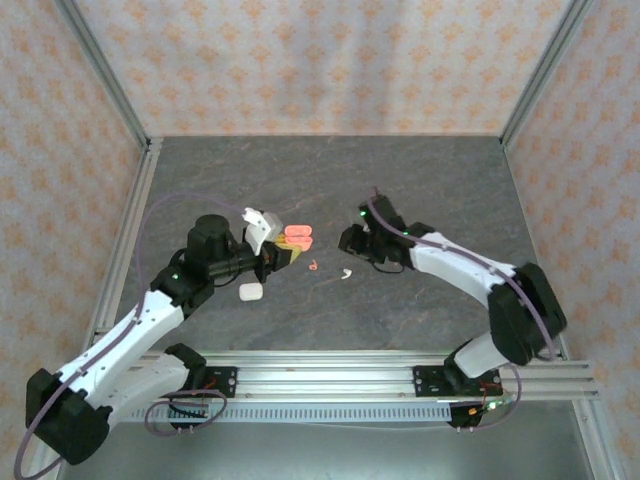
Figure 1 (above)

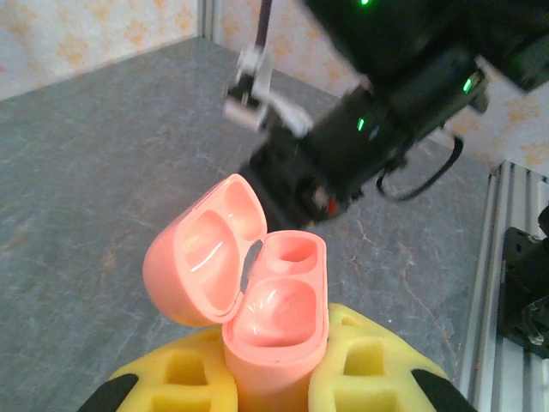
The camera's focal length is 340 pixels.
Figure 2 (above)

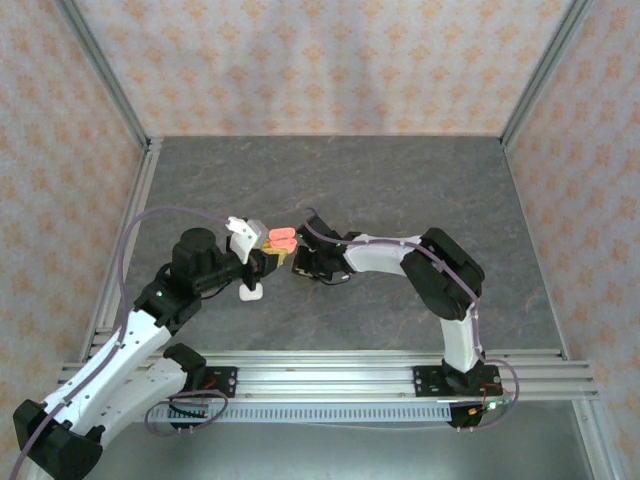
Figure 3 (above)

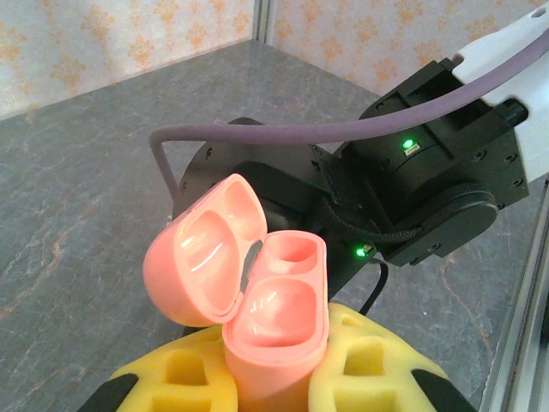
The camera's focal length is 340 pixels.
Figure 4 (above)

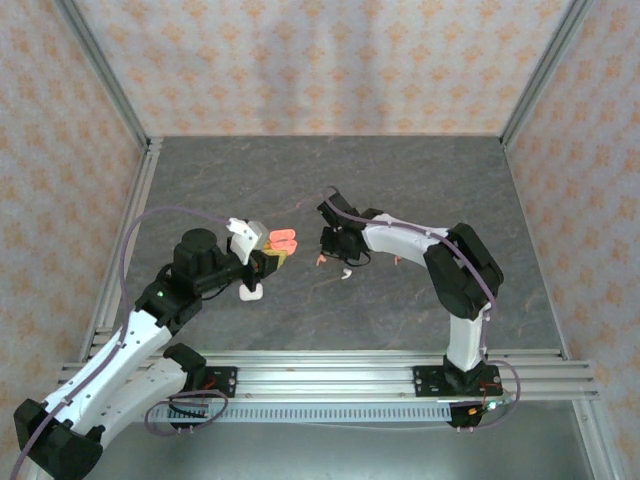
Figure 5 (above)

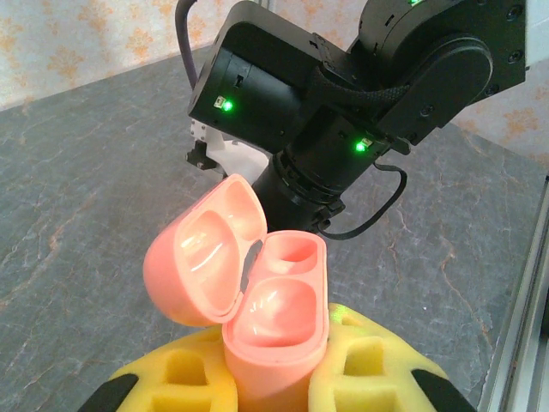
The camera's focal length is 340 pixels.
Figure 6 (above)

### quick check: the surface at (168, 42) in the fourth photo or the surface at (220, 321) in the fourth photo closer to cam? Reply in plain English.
The surface at (220, 321) in the fourth photo is closer to the camera.

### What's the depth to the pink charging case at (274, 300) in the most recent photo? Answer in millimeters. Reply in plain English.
It's about 78 millimeters away.

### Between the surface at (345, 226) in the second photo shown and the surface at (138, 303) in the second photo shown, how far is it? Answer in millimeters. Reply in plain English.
About 270 millimeters.

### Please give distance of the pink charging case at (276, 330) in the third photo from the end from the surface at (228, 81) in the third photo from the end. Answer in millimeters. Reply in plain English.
About 672 millimeters apart.

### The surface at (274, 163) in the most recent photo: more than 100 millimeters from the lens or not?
Yes.

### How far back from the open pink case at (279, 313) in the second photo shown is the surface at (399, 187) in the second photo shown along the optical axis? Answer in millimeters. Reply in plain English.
Roughly 460 millimeters.

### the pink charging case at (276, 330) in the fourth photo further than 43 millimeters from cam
Yes.

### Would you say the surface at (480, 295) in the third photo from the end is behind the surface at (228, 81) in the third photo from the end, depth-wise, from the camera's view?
No.

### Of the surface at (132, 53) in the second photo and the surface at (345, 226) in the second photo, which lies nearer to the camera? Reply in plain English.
Pretty sure it's the surface at (345, 226) in the second photo.

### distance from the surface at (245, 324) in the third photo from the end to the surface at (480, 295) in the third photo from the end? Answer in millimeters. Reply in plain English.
My estimate is 422 millimeters.

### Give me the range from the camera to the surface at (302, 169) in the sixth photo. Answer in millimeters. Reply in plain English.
The surface at (302, 169) in the sixth photo sits about 223 millimeters away.

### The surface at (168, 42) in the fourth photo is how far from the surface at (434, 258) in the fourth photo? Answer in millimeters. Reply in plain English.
~633 millimeters

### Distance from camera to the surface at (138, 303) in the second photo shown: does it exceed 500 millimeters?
No.

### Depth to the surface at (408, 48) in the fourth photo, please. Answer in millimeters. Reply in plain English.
Depth: 686 millimeters.

